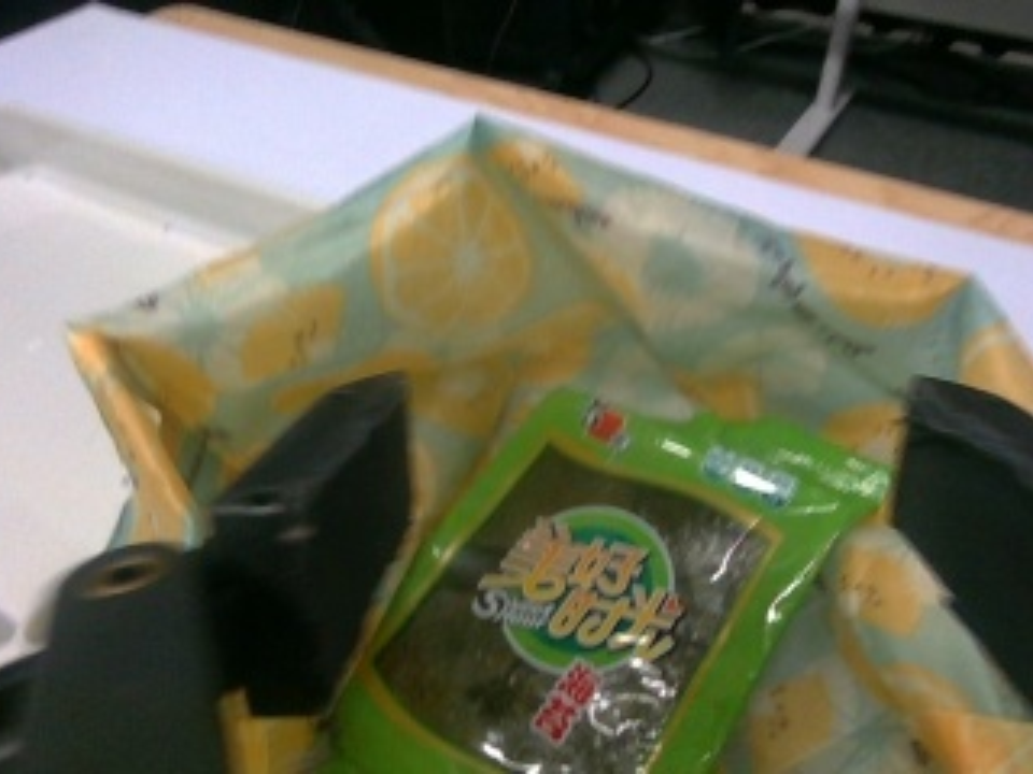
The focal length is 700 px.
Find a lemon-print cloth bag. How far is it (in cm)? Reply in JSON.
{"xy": [514, 272], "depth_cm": 19.5}
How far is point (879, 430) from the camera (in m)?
0.214
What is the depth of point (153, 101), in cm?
45.6
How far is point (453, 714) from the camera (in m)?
0.181
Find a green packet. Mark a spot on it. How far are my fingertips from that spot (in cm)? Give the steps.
Where the fingertips would meet: pixel (638, 427), depth ≈ 11.2 cm
Green packet: pixel (602, 591), depth ≈ 19.7 cm
Forward = object depth − fingertip depth = 19.7 − 11.2 = 8.5 cm
Right of the fingertips ≈ -0.4 cm
Down from the fingertips ≈ 5.1 cm
Total distance = √(forward² + right² + down²) = √(8.5² + (-0.4)² + 5.1²) = 9.9 cm
